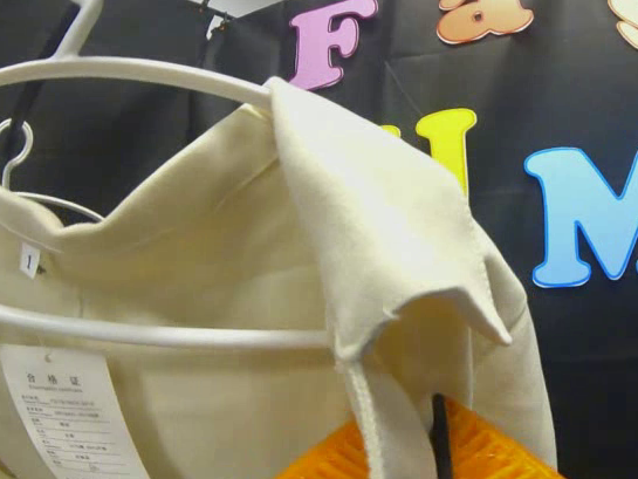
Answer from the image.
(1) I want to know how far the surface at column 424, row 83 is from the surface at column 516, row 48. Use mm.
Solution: 225 mm.
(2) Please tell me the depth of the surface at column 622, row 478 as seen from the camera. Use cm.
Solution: 43.0 cm.
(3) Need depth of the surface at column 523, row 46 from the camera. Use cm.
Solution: 60.4 cm.
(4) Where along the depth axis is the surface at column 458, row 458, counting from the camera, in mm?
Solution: 86 mm.
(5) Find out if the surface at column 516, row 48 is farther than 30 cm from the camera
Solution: Yes.
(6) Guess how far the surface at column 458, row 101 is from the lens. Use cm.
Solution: 67.9 cm.
